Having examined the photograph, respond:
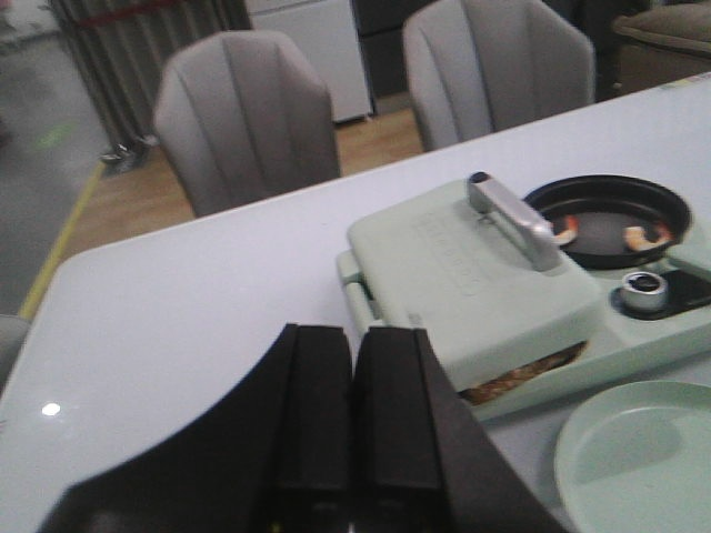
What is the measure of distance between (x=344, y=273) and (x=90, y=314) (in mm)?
400

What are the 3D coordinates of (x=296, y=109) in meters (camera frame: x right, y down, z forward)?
(-0.172, -0.376, 1.548)

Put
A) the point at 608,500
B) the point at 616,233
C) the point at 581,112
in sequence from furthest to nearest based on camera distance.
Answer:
the point at 581,112 → the point at 616,233 → the point at 608,500

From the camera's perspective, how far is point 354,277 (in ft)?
1.80

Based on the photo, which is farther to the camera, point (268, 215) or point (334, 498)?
point (268, 215)

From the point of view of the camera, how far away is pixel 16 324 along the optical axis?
0.74 m

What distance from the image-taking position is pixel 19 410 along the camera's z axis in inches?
23.66

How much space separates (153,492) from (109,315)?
2.422 feet

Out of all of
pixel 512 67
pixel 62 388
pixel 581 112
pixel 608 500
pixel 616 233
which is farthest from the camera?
pixel 512 67

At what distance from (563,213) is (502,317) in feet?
0.86

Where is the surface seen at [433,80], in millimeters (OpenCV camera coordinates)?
(192, -400, 1355)

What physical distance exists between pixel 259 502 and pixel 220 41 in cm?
165.0

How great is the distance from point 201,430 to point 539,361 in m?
0.39

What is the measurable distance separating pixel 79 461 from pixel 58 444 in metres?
0.04

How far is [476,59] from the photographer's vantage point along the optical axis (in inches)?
55.95

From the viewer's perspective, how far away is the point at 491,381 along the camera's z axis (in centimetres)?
41.2

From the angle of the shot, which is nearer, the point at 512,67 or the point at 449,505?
the point at 449,505

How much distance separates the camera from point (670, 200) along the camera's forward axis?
568 mm

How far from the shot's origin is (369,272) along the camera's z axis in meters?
0.53

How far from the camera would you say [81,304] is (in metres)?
0.77

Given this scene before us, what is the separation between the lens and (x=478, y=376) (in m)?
0.41

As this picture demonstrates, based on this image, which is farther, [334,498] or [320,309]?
[320,309]

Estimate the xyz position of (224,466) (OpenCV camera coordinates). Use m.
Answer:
(-0.016, 0.028, 0.068)
